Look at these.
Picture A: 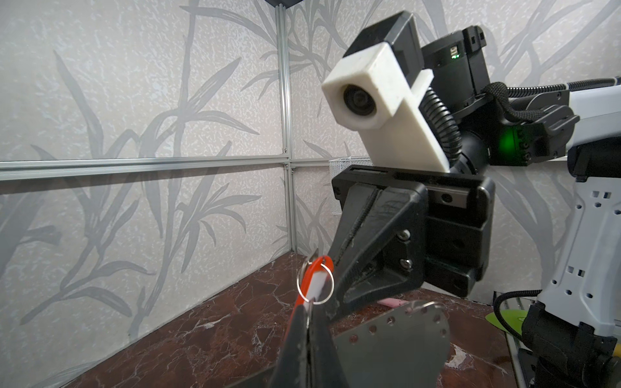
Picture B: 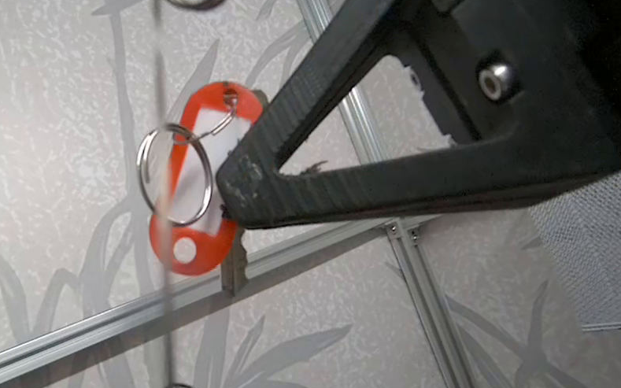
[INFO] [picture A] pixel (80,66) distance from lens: 18in.
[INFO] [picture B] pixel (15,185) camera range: 23in.
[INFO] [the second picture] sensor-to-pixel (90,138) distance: 26in.
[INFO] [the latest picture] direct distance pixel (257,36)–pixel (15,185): 18in.
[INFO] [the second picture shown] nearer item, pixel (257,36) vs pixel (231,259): Pixel (231,259).
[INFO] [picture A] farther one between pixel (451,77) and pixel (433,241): Pixel (451,77).
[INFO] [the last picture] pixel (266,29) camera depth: 36in.
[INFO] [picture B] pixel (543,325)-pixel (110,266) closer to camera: Pixel (110,266).
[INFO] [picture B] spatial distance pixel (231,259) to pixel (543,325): 31in.
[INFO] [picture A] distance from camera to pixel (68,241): 18in.
